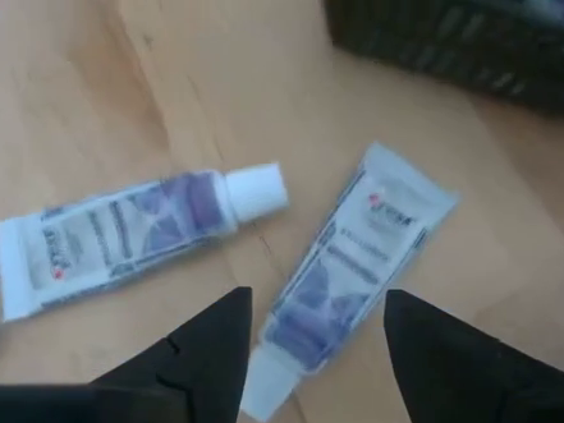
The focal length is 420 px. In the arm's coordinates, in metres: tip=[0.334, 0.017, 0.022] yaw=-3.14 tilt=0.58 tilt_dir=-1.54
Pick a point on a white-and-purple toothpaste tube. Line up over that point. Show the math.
White-and-purple toothpaste tube: pixel (389, 212)
Spot straight below the gripper: (323, 306)
Gap right in the image ≈ 0.024 m
Gap up in the image ≈ 0.033 m
Image right, in the arm's axes = (cos(yaw), sin(yaw)) = (cos(-3.14), sin(-3.14)) = (-1.000, -0.002)
Image up, in the arm's axes = (-sin(yaw), cos(yaw)) = (0.002, -1.000)
Move = gap right · image right + gap up · image up = 0.024 · (-1.000, -0.002) + 0.033 · (0.002, -1.000) = (-0.024, -0.033) m
New position = tip + move = (0.334, 0.017) + (-0.024, -0.033) = (0.310, -0.016) m
Length of the move = √((-0.024)² + (-0.033)²) = 0.041 m
Lined up to begin with (within 0.02 m)? 0.041 ≥ 0.02, so no
